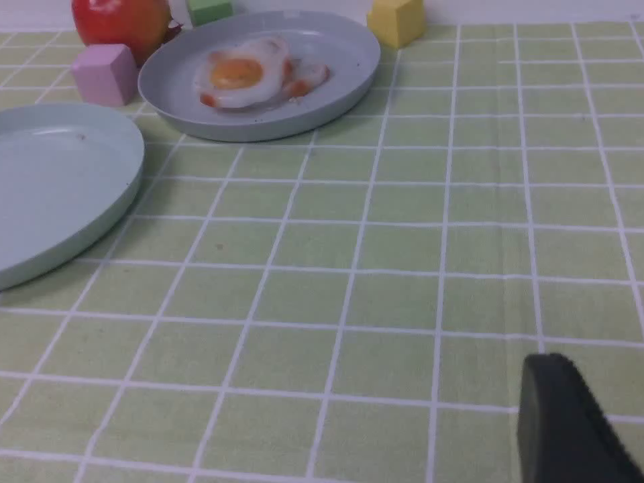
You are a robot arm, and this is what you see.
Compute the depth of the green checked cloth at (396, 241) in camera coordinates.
34.1 cm.
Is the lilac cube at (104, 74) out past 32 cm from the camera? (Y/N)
Y.
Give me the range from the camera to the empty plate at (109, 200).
39.6 cm.
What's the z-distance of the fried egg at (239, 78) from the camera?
46.9 cm.
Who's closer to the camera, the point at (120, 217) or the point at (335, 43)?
The point at (120, 217).
